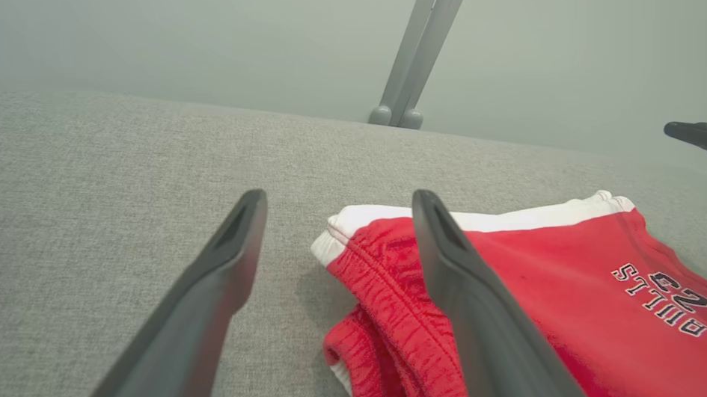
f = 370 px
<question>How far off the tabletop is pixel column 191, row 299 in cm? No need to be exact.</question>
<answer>10 centimeters</answer>
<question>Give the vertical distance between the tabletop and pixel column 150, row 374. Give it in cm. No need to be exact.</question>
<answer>10 centimeters</answer>
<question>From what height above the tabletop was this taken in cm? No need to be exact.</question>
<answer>17 centimeters</answer>
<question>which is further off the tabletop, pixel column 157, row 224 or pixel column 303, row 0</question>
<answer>pixel column 303, row 0</answer>
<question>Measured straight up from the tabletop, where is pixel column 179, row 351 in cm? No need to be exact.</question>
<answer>10 centimeters</answer>
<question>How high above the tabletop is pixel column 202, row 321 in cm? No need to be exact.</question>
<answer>10 centimeters</answer>
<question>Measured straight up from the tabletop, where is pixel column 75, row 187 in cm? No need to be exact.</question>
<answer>0 centimeters</answer>
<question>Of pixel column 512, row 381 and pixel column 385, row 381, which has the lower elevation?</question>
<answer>pixel column 385, row 381</answer>
